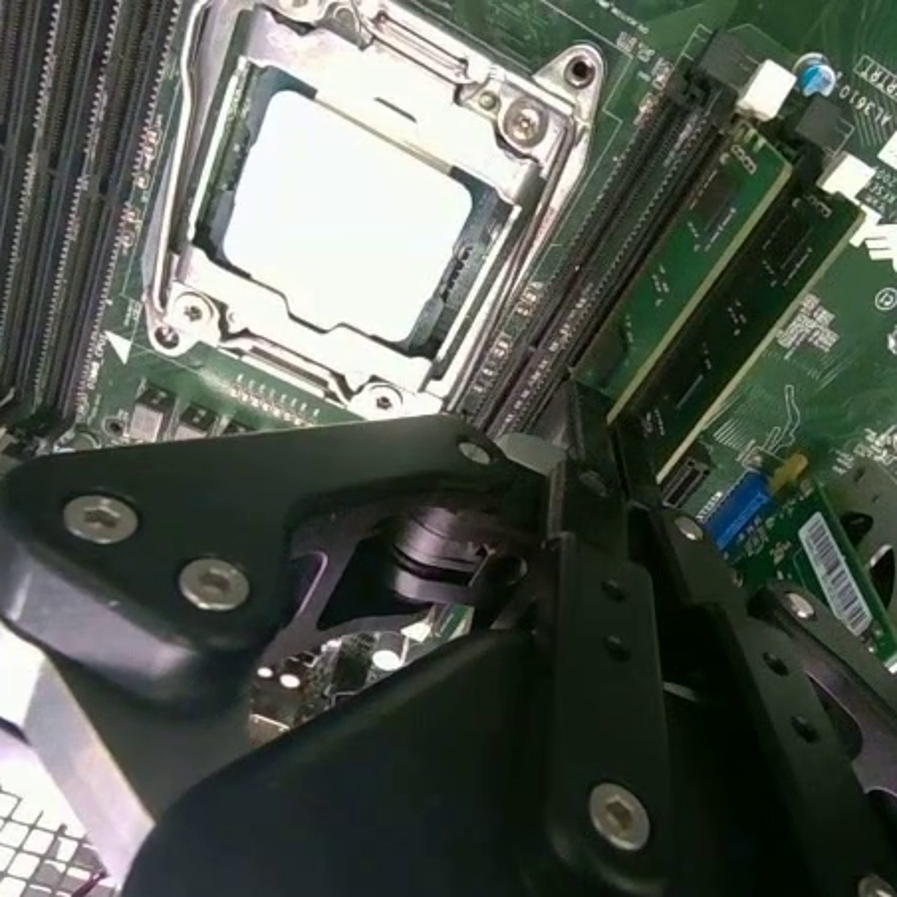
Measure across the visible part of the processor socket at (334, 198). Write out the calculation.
Physical span ≈ 7.7 cm
Edge pixels: (172, 162), (542, 246)
Span in the image = √((542 − 172)² + (246 − 162)²) = 379 px
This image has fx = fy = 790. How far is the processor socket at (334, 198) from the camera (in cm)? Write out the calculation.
Distance = focal length × physical span / span in the image = 790 × 7.7 / 379 = 16.1 cm
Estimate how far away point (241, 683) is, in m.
0.072
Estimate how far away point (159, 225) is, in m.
0.167
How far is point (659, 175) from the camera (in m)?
0.158
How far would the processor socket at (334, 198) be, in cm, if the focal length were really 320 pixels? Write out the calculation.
Distance = focal length × physical span / span in the image = 320 × 7.7 / 379 = 6.5 cm
